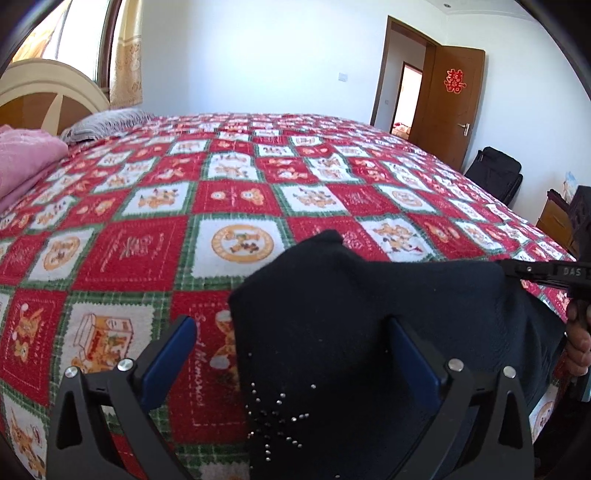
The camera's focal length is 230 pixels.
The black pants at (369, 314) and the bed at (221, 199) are 19.5 cm apart.
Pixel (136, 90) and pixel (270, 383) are 195.1 cm apart.
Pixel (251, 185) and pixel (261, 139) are 31.2 cm apart.
